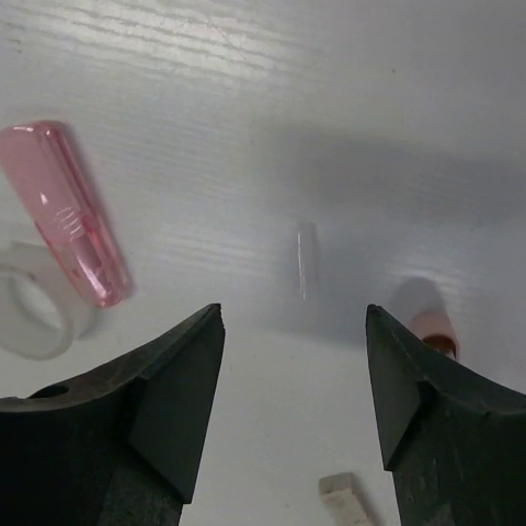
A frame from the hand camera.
Judging by eye, the pink pen @ <33, 153> is 17 cm from the camera.
Seen from the wrist camera, the pink pen @ <33, 153> is offset from the fingertips by 10 cm left.
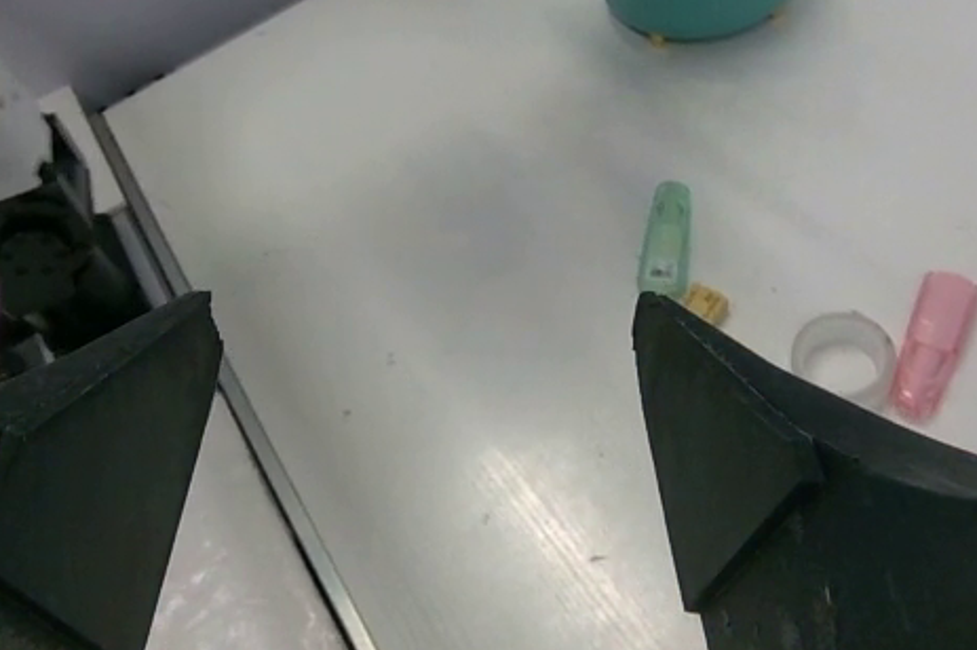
Judging by eye, the pink pen @ <950, 298> is 42 cm from the camera.
Seen from the wrist camera, the pink pen @ <950, 298> is offset from the fingertips by 26 cm right.
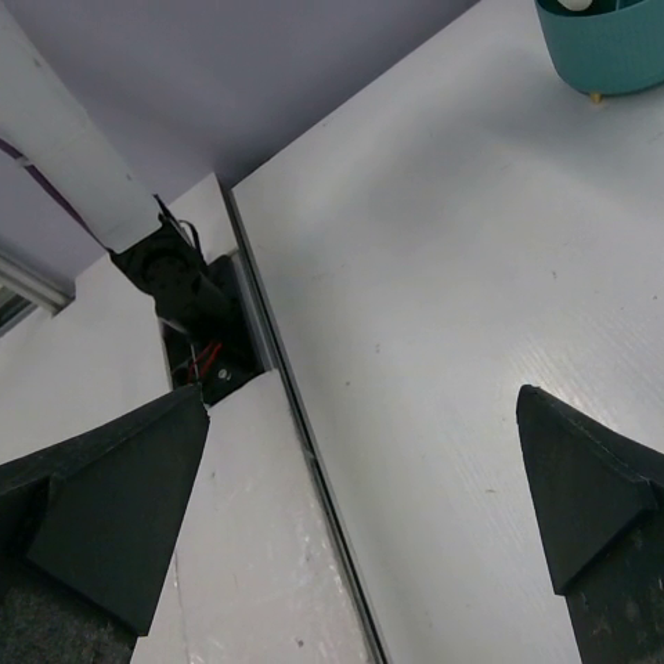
Judging by eye, the round teal organizer @ <620, 47> is 44 cm from the camera.
Seen from the wrist camera, the round teal organizer @ <620, 47> is offset from the fingertips by 20 cm right.
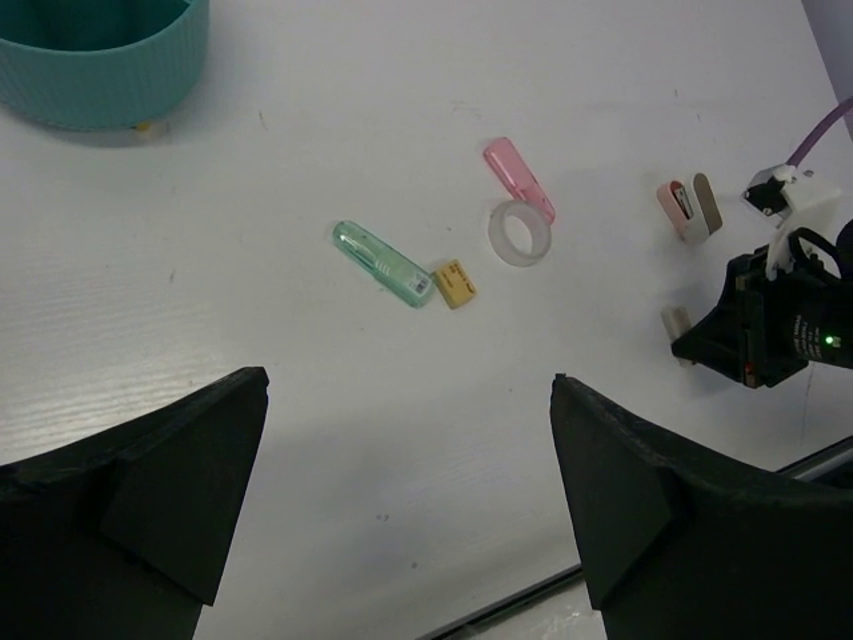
Judging by eye, the round teal plastic desk organizer @ <84, 63> is 26 cm from the camera.
Seen from the wrist camera, the round teal plastic desk organizer @ <84, 63> is offset from the fingertips by 17 cm left.
